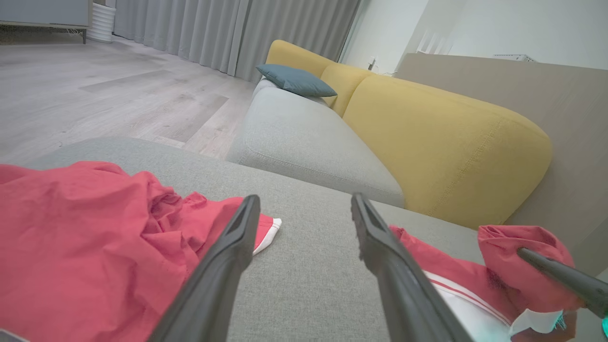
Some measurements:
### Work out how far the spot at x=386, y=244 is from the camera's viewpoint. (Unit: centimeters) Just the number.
7.5

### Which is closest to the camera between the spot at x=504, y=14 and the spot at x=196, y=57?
spot at x=504, y=14

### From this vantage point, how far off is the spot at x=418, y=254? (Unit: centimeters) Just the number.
29.0

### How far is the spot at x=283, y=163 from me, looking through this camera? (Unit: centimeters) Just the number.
62.0

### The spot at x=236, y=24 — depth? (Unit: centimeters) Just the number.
310.5

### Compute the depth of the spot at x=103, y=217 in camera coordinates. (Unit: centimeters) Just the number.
18.5

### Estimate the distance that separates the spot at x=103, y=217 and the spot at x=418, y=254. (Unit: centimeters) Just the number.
33.2

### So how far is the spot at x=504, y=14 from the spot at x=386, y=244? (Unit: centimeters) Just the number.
189.2

